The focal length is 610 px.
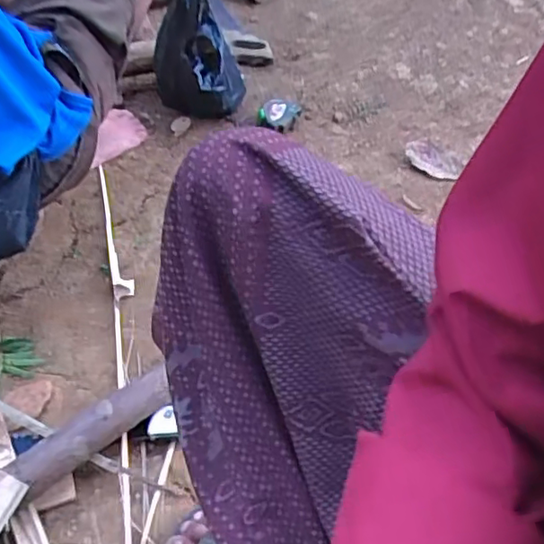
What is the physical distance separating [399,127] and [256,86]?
30.1cm

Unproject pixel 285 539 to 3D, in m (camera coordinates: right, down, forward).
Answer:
(0.009, 0.180, 0.414)

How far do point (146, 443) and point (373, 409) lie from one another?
0.413 metres

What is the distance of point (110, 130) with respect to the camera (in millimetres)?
1096

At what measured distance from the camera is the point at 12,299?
34.28 inches

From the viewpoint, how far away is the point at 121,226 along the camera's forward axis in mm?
978

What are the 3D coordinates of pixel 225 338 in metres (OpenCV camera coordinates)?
(-0.031, 0.044, 0.405)

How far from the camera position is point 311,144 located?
1.145 m

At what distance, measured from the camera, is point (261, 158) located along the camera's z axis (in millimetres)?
383

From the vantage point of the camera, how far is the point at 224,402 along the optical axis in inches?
16.06

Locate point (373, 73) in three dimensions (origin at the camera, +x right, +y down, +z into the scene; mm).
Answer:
(219, -428, 1311)

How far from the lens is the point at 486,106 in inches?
49.20

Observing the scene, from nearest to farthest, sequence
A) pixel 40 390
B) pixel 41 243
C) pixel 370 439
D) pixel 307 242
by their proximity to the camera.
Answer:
pixel 370 439, pixel 307 242, pixel 40 390, pixel 41 243

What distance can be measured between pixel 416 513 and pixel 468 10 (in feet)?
4.934

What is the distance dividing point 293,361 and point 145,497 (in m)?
0.377

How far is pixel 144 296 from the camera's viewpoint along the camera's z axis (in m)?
0.869

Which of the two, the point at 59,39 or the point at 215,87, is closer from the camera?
the point at 59,39

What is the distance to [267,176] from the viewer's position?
1.248ft

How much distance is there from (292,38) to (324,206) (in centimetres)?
113.0

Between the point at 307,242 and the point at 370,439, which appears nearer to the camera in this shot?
the point at 370,439

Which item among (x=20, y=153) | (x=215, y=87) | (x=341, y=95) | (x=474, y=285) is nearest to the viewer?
(x=474, y=285)

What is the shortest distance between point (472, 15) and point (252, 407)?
1.379 metres
